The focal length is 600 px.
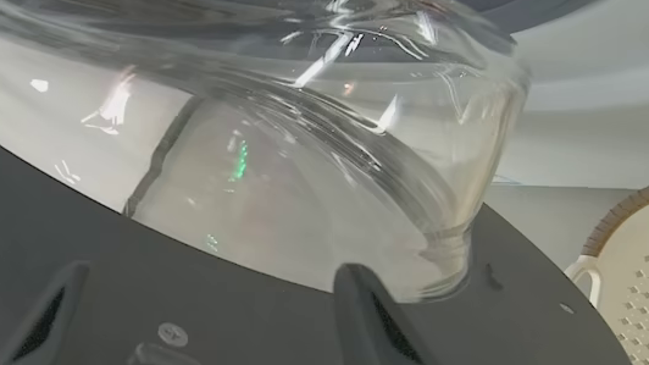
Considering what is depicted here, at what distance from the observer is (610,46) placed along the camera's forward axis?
1.231 ft

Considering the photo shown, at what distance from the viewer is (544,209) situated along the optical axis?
0.713m

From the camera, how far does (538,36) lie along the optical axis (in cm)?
39.2

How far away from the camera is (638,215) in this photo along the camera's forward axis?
18.88 inches

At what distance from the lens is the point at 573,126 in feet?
1.592

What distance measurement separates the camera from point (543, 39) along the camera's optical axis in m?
0.393

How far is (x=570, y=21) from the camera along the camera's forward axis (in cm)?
36.4

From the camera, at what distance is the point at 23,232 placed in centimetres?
12.5

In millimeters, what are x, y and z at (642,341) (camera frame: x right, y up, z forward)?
(232, -118, 500)

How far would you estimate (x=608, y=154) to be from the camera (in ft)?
1.776
